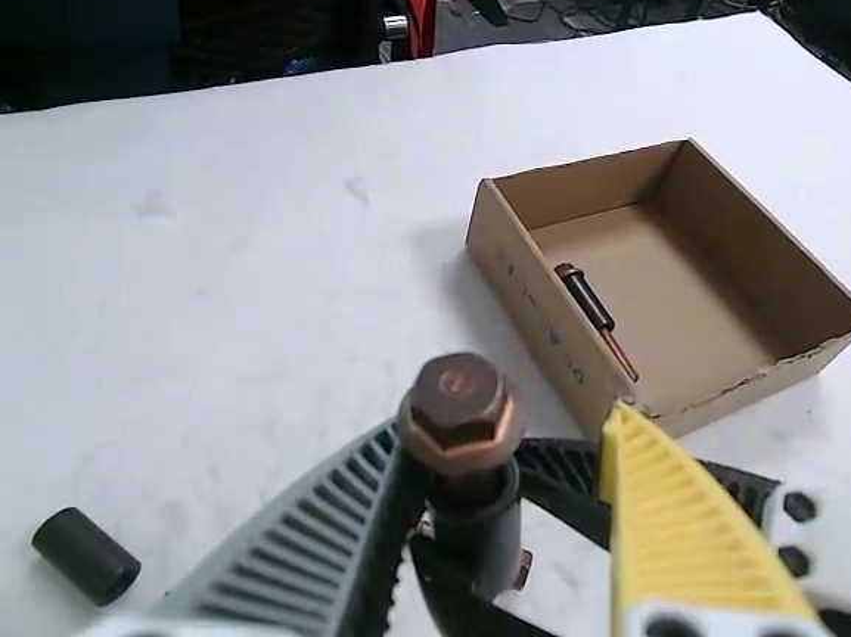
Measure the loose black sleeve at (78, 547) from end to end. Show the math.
Physical size: about 3.8 cm
Opposite edges: (48, 520), (125, 590)
Size in the image = sqrt((125 - 48)^2 + (590 - 520)^2) = 104 px
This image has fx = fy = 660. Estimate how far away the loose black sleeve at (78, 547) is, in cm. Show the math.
Depth = focal length * physical size / size in the image = 660 * 3.8 / 104 = 24.1 cm
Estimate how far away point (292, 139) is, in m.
0.420
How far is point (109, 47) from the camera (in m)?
0.425
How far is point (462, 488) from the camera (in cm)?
12.3
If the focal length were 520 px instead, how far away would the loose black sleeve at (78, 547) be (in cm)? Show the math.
Depth = focal length * physical size / size in the image = 520 * 3.8 / 104 = 19.0 cm
